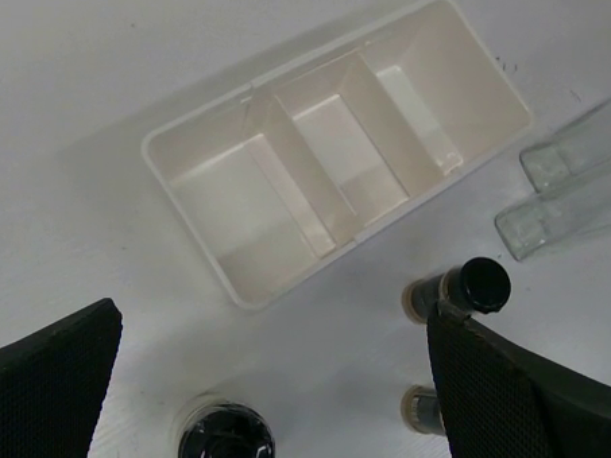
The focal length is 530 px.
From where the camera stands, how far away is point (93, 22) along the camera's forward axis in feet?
1.55

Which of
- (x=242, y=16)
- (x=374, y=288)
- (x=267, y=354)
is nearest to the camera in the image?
(x=267, y=354)

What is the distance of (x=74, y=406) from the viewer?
11.6 cm

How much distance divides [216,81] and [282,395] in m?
0.28

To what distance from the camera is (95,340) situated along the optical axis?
128 millimetres

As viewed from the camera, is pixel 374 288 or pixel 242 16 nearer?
pixel 374 288

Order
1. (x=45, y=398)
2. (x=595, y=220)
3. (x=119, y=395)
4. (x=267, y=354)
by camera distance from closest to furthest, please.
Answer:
1. (x=45, y=398)
2. (x=119, y=395)
3. (x=267, y=354)
4. (x=595, y=220)

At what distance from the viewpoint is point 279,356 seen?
0.44m

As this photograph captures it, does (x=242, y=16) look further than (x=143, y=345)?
Yes

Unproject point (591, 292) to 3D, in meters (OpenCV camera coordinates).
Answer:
(0.286, 0.064, 0.532)

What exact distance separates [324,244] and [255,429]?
0.19 m

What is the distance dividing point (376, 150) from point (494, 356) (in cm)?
41.7

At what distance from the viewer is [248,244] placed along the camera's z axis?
17.75 inches

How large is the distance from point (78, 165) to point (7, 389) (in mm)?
381

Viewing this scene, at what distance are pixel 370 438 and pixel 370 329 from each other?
0.09 m

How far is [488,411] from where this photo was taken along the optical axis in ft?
0.33

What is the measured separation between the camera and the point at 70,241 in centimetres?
41.8

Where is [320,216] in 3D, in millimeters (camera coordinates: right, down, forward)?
(13, -11, 467)

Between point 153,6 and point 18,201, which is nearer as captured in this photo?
point 18,201

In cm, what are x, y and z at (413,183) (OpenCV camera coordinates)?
(9.7, -4.1, 48.5)

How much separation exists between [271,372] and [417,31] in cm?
32.8

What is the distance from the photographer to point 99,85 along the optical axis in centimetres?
45.7

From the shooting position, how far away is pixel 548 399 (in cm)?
7.9
